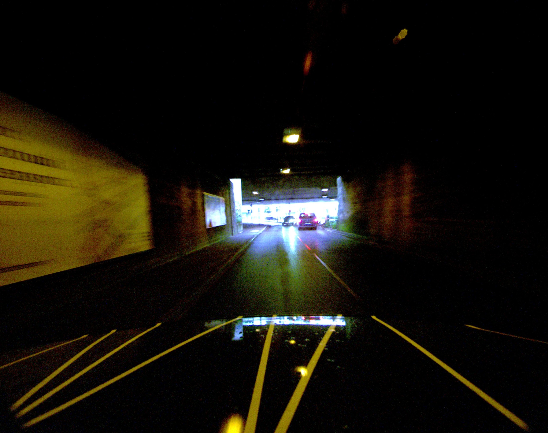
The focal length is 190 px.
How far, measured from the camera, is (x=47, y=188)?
9.79 feet

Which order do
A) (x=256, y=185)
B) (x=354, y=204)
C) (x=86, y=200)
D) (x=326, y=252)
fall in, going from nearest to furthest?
(x=86, y=200) < (x=326, y=252) < (x=354, y=204) < (x=256, y=185)

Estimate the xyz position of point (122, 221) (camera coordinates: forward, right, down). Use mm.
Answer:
(4384, -3487, 74)

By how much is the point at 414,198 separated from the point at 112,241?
9169 millimetres

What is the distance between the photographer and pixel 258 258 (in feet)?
25.5

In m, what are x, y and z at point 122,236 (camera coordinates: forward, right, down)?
(4.35, -3.45, 0.40)

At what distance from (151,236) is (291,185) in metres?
17.2

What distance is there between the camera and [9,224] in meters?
2.55

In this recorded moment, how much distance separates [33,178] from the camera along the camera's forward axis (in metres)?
2.84

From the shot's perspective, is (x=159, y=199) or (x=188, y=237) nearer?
(x=159, y=199)

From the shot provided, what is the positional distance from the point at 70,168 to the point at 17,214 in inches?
43.0

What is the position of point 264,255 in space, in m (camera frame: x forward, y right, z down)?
(8.37, -0.47, 1.59)

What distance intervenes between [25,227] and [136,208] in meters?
2.20

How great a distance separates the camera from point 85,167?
11.9 feet

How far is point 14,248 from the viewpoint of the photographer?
2588 mm

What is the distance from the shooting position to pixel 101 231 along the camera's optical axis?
3.85 metres

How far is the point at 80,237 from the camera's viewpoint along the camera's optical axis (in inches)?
136

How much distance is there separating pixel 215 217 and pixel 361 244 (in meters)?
8.15

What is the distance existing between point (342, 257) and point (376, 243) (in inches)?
133

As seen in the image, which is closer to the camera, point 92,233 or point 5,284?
point 5,284

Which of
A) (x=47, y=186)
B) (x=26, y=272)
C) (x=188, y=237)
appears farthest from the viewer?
(x=188, y=237)

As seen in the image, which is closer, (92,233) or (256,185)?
(92,233)

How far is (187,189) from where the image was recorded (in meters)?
7.83
